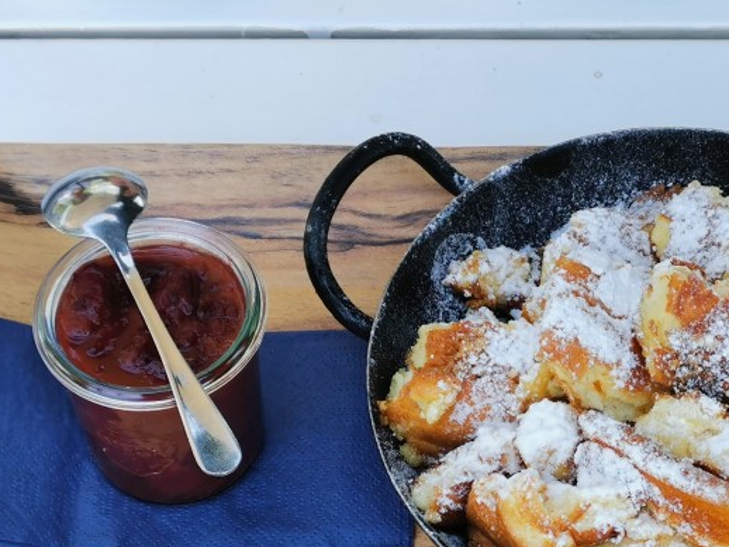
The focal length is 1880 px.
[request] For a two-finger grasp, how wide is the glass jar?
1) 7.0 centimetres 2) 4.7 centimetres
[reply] 1
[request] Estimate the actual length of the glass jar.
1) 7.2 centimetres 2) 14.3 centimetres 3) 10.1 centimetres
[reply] 3
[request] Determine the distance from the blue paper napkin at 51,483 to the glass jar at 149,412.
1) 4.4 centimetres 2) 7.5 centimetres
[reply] 2
